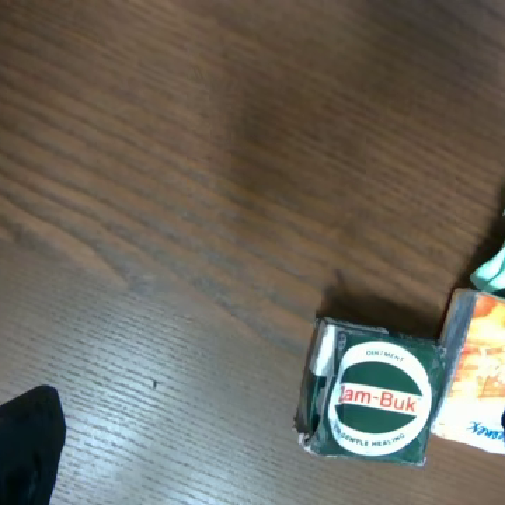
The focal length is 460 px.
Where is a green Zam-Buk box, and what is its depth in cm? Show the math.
Location: (375, 385)
Edge pixels: (303, 383), (438, 408)
Span in pixels = sqrt((438 - 303)**2 + (408 - 383)**2) = 137 px
Physical span ~ 6.6 cm
Distance from the camera = focal length * physical span / span in pixels = 460 * 6.6 / 137 = 22.2 cm
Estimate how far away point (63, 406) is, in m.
0.232
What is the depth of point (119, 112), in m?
0.228
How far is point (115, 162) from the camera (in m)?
0.229
